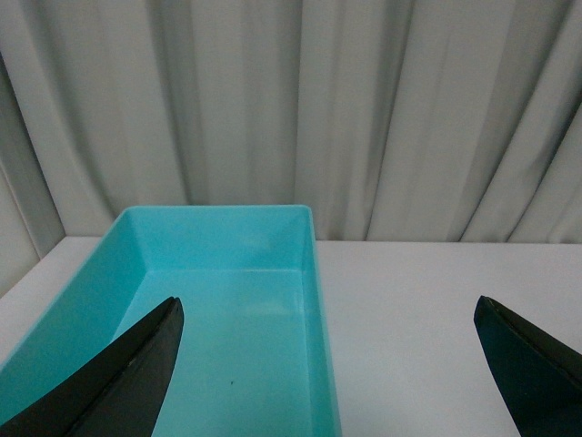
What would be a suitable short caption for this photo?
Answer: Empty bin on a white table
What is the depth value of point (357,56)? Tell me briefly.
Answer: Roughly 17.3 inches from the viewpoint.
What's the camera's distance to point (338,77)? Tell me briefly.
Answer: Point (338,77) sits about 17.7 inches away.
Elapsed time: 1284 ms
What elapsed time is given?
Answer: The elapsed time given is 1284 ms.
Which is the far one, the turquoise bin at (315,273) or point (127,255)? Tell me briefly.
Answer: Point (127,255) is more distant.
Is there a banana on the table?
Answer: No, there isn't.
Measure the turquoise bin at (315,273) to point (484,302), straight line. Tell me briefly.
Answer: I get 10.5 inches.
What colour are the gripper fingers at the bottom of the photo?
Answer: The gripper fingers are black.
